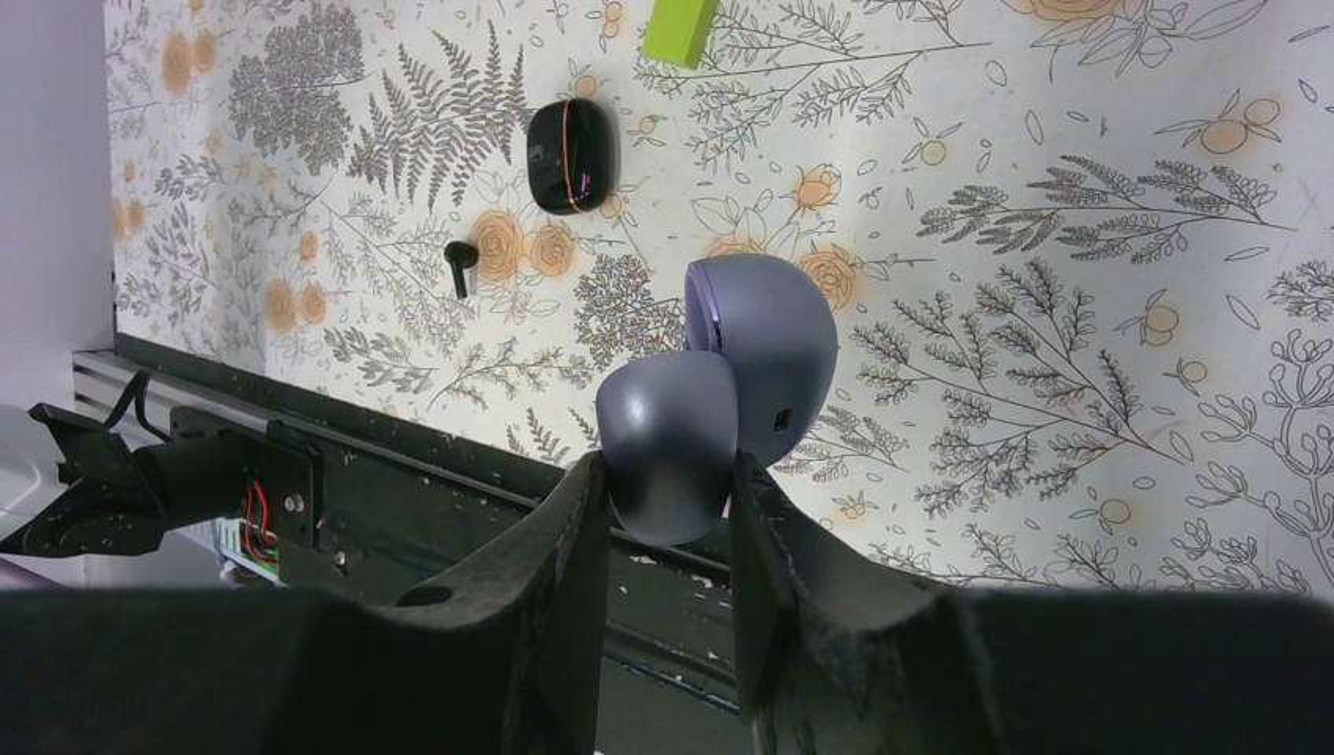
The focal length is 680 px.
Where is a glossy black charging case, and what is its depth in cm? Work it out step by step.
Pixel: (571, 153)
Endpoints: (570, 99), (570, 213)
Span in the image = 213 - 99 = 114 px
Actual span: about 5.2 cm
Depth = focal length * actual span / span in the image = 680 * 5.2 / 114 = 31.0 cm
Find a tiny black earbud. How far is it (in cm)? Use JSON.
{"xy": [460, 252], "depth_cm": 37.5}
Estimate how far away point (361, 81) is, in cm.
41.7
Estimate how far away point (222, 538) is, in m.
0.558
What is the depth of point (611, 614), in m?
0.361
